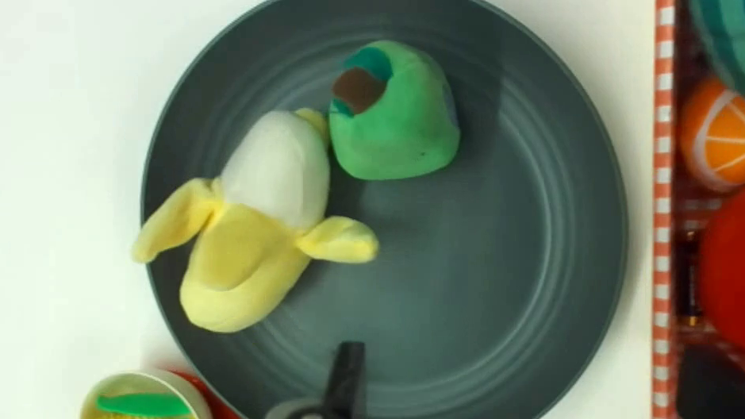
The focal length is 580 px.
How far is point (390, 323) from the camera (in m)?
0.338
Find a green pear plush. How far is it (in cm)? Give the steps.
Position in the image: (395, 133)
Opposite edges: (379, 41), (402, 178)
Apparent span = √((402 − 379)² + (178 − 41)²) = 139 px
Real span ≈ 6.2 cm
Depth = focal length × real span / apparent span = 580 × 6.2 / 139 = 25.9 cm
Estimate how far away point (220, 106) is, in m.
0.307
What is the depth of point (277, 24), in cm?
28.6
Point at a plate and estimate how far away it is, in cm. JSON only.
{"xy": [477, 308], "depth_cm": 32.6}
